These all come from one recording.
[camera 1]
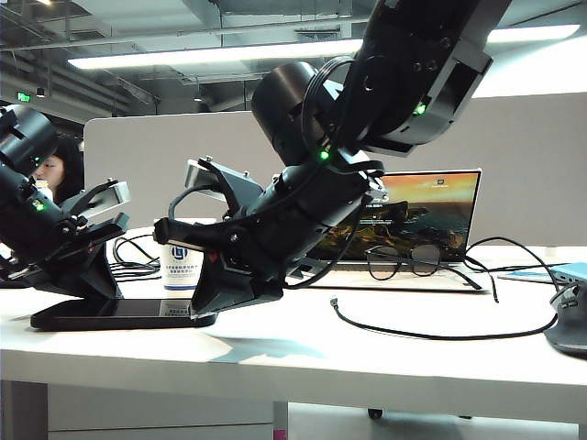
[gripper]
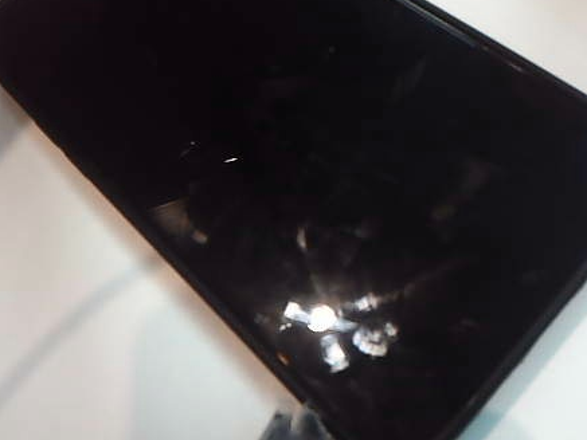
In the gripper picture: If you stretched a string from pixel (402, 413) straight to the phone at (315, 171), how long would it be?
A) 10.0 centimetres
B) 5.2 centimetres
B
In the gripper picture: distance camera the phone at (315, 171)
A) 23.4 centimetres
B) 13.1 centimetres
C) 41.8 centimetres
B
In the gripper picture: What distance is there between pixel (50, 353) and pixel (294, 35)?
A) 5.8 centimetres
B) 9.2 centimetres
B
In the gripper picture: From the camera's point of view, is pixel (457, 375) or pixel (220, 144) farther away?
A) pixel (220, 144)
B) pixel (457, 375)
A
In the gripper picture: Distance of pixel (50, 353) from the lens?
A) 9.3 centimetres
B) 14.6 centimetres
B
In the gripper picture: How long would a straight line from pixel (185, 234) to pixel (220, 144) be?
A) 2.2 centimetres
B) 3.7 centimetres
A
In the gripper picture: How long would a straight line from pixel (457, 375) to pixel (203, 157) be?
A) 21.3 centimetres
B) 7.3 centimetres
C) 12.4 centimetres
B
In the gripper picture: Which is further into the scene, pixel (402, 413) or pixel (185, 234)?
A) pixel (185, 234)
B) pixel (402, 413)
A
